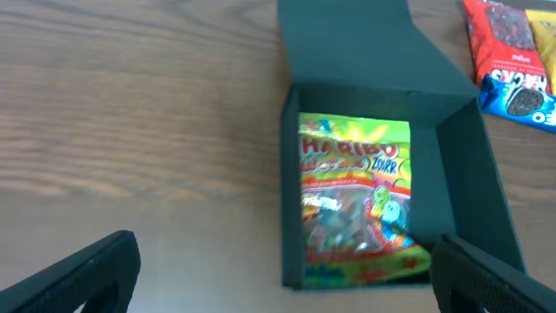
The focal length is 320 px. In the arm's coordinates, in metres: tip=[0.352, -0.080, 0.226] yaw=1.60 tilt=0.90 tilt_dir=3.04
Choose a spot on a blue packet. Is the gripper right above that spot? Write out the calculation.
Blue packet: at (546, 111)
Spot straight below the gripper: (240, 271)
Gap right in the picture ~ 0.363 m
Gap up in the picture ~ 0.186 m
Picture right, in the arm's axes = (cos(yaw), sin(yaw)) = (cos(1.60), sin(1.60)) = (-0.029, 1.000)
Picture up, in the arm's axes = (-sin(yaw), cos(yaw)) = (-1.000, -0.029)
Move = gap right * picture right + gap up * picture up = 0.363 * (-0.029, 1.000) + 0.186 * (-1.000, -0.029) = (-0.197, 0.358) m
New position = tip + move = (0.352, -0.080) + (-0.197, 0.358) = (0.155, 0.278) m
Distance to move = sqrt((-0.197)**2 + 0.358**2) = 0.409 m
Lined up (within 0.02 m)? 0.409 >= 0.02, so no
